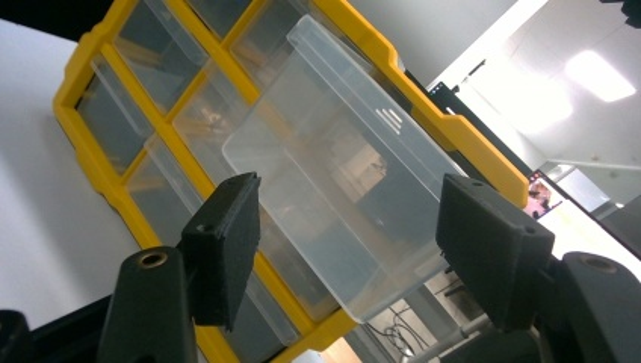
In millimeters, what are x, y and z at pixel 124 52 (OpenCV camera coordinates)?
(-205, -135, 344)

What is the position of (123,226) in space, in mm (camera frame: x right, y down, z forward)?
(-212, 49, 353)

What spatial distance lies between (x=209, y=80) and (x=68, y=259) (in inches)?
8.00

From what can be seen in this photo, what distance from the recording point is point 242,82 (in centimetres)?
28.6

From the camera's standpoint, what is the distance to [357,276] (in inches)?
5.92

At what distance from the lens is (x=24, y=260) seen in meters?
0.266

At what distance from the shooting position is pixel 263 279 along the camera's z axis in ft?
0.935

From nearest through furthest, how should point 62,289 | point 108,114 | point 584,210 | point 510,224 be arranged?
point 510,224
point 62,289
point 108,114
point 584,210

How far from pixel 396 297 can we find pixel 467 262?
66mm

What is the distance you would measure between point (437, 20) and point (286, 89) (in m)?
1.653

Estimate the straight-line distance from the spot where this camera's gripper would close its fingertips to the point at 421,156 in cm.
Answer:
3.0

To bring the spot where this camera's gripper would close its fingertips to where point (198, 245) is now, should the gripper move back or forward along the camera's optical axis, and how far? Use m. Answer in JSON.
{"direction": "back", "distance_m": 0.042}

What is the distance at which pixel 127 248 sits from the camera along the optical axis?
0.339m

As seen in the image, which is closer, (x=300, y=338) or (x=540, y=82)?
(x=300, y=338)

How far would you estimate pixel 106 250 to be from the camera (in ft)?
1.052

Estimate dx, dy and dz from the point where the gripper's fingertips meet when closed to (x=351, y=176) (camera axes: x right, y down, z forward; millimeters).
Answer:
(5, -8, 32)

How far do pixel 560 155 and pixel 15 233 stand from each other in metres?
4.151

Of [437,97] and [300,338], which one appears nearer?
[300,338]

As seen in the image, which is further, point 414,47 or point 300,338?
point 414,47

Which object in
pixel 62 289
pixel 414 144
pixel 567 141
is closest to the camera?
pixel 414 144

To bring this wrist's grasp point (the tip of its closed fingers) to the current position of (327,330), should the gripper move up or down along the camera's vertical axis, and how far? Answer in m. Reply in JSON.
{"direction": "down", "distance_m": 0.114}

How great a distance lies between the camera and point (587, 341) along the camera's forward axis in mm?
52

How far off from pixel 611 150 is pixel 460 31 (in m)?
2.515

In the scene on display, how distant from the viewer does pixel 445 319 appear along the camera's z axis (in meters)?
1.768

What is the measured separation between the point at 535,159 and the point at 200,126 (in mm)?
3984

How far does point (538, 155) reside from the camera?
135.57 inches

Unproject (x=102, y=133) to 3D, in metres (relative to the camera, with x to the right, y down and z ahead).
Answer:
(-0.245, -0.053, 0.367)
